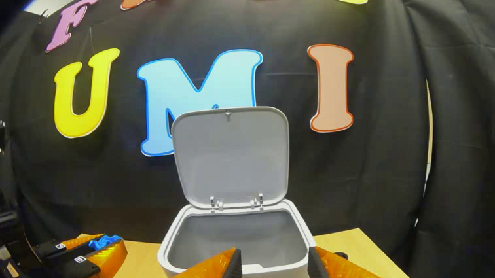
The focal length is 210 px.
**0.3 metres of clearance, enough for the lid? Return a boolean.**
True

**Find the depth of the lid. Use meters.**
About 0.326 metres

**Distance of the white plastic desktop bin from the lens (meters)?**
About 0.373 metres

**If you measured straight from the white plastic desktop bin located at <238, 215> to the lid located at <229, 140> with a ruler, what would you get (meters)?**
About 0.159 metres

